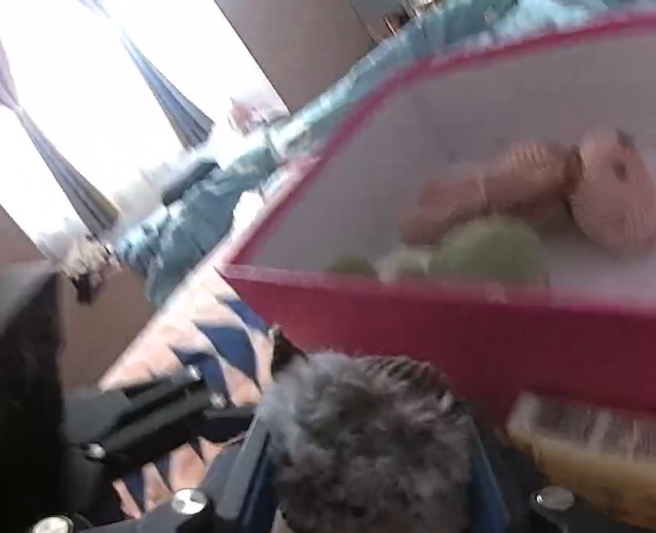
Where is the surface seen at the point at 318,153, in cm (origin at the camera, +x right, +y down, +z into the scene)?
(-0.8, -8.4, 34.3)

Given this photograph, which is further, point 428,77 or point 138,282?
point 138,282

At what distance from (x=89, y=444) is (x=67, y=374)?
7.029ft

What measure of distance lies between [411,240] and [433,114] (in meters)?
0.139

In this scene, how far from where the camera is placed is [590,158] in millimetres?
228

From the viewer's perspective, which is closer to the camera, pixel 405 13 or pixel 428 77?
pixel 428 77

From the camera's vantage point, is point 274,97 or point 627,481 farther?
point 274,97

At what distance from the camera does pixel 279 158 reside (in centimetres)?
120.1

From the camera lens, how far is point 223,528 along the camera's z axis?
0.245 feet

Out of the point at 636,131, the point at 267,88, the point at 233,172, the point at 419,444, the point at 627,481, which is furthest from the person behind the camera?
the point at 267,88

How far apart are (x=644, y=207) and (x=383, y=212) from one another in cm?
21.3

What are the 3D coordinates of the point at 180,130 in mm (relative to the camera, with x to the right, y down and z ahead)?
(-836, -766, 2505)

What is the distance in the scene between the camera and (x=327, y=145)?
34.7 cm

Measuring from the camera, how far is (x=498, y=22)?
120.8 cm

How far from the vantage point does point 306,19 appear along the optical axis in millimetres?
2570

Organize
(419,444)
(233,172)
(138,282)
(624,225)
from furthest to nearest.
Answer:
(138,282)
(233,172)
(624,225)
(419,444)

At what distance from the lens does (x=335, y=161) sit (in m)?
0.352

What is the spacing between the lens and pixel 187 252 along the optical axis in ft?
3.550

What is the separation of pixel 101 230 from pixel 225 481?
99.19 inches

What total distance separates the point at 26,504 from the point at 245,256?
0.680ft

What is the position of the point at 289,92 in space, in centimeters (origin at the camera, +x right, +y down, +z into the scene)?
(-23.3, -99.5, 257.6)

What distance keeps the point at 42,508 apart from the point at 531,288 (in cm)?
23.9

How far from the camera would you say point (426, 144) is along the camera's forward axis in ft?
1.358
